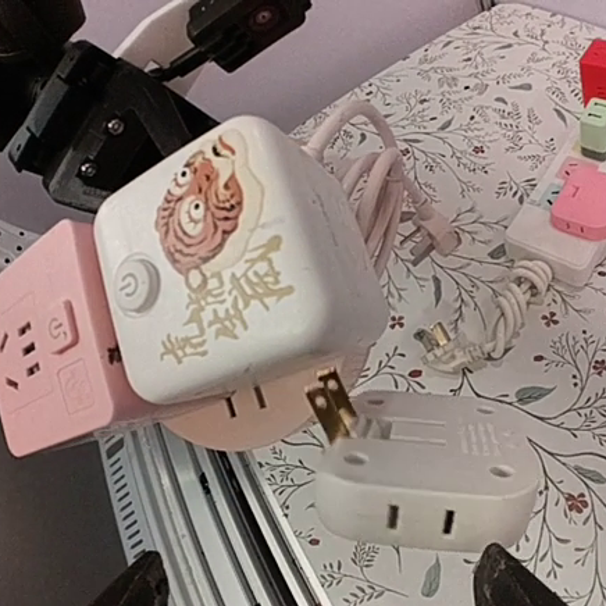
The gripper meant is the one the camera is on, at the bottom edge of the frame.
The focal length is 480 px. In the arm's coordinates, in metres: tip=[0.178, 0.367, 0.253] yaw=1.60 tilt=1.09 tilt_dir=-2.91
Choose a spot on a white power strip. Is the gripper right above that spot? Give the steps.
White power strip: pixel (573, 257)
Going straight down, the gripper lands at: (451, 599)
Error right in the picture ≈ 0.141 m
Error up in the picture ≈ 0.225 m
Picture right, in the arm's axes = (cos(yaw), sin(yaw)) = (cos(1.60), sin(1.60)) = (-0.029, 1.000)
Picture up, in the arm's axes = (-sin(yaw), cos(yaw)) = (-1.000, -0.029)
Move = error right × picture right + error up × picture up = 0.141 × (-0.029, 1.000) + 0.225 × (-1.000, -0.029) = (-0.229, 0.134) m
Target = tip + move = (0.178, 0.367) + (-0.229, 0.134) = (-0.051, 0.501) m
Length of the move = √((-0.229)² + 0.134²) = 0.265 m
Lined up (within 0.02 m)? 0.265 ≥ 0.02, so no
